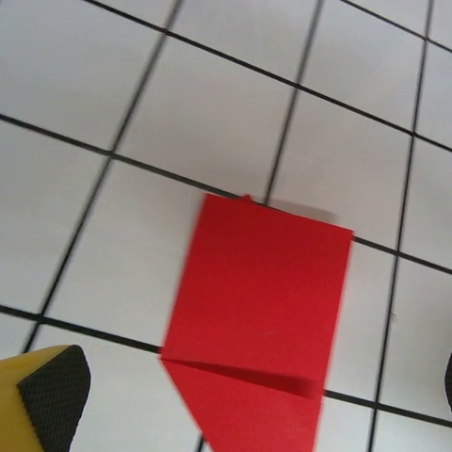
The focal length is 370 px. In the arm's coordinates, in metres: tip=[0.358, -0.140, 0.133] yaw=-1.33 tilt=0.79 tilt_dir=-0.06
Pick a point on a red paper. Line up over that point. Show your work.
Red paper: at (246, 352)
Going straight down, the gripper lands at: (200, 349)
Error right in the picture ≈ 0.025 m
Error up in the picture ≈ -0.001 m
Picture right, in the arm's axes = (cos(yaw), sin(yaw)) = (cos(-1.33), sin(-1.33)) = (0.238, -0.971)
Picture up, in the arm's axes = (-sin(yaw), cos(yaw)) = (0.971, 0.238)
Move = error right × picture right + error up × picture up = 0.025 × (0.238, -0.971) + (-0.001) × (0.971, 0.238) = (0.005, -0.025) m
Target = tip + move = (0.358, -0.140) + (0.005, -0.025) = (0.363, -0.165) m
Distance to move = √(0.005² + (-0.025)²) = 0.025 m
Lined up before the move (within 0.02 m)? 0.025 ≥ 0.02, so no
